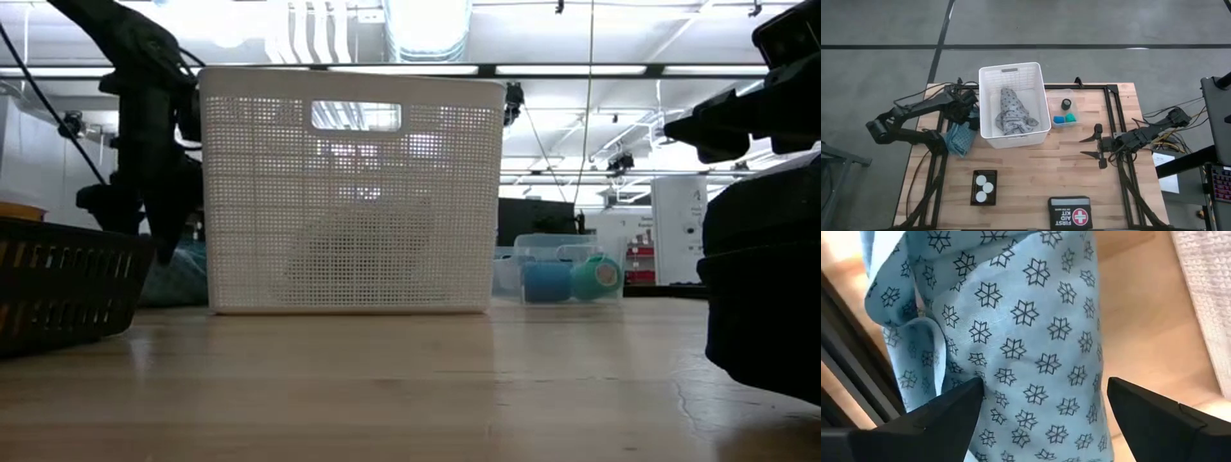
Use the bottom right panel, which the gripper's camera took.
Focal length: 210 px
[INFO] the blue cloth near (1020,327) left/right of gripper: left
